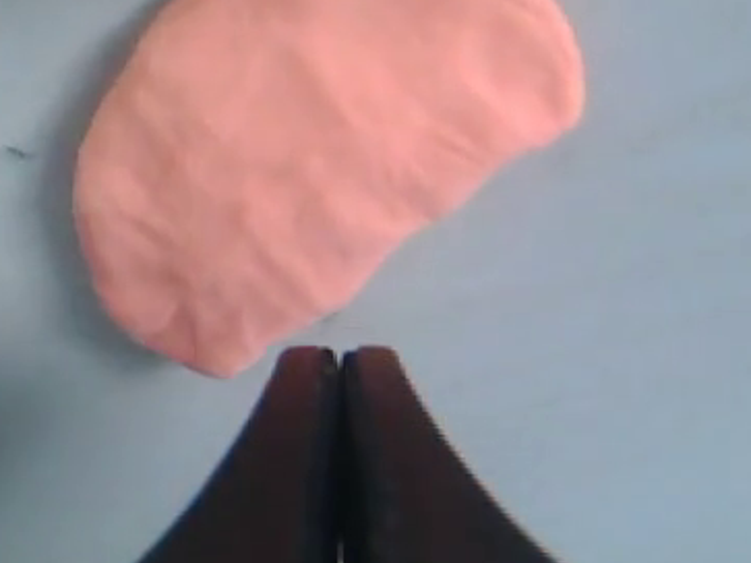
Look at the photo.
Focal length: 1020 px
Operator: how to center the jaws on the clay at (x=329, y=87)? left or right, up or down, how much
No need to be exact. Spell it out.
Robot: Left zero centimetres; up three centimetres
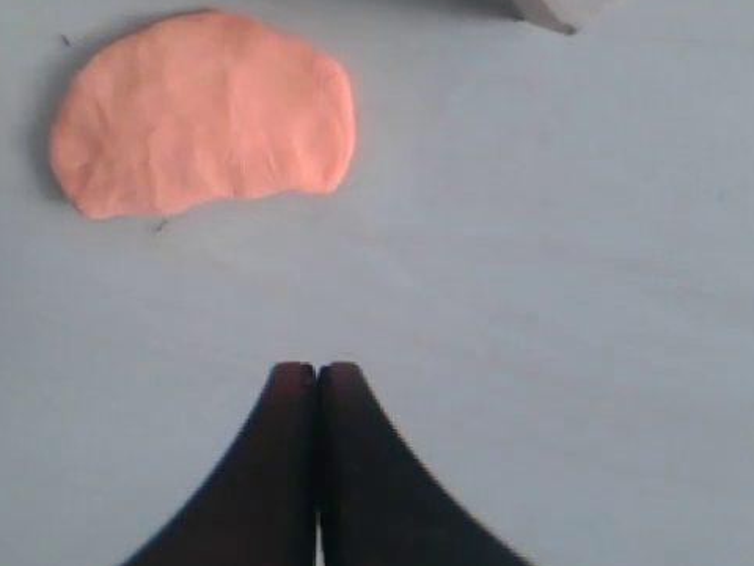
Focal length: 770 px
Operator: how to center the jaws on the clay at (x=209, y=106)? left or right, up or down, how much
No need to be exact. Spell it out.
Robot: Left two centimetres; up three centimetres
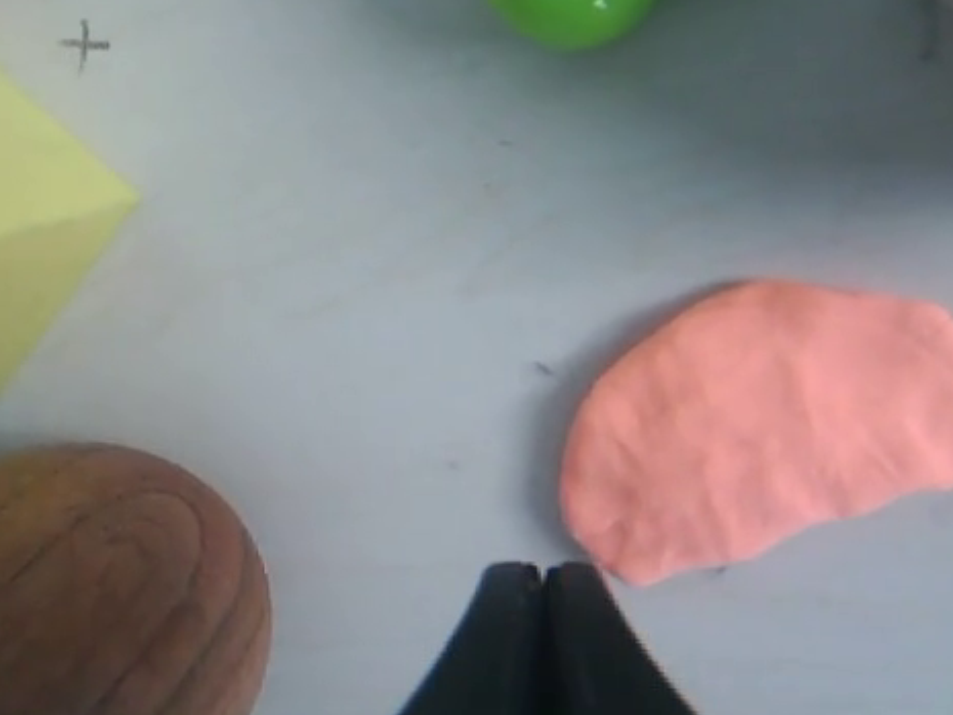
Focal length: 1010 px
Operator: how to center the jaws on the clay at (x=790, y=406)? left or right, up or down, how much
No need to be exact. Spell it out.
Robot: Right four centimetres; up zero centimetres
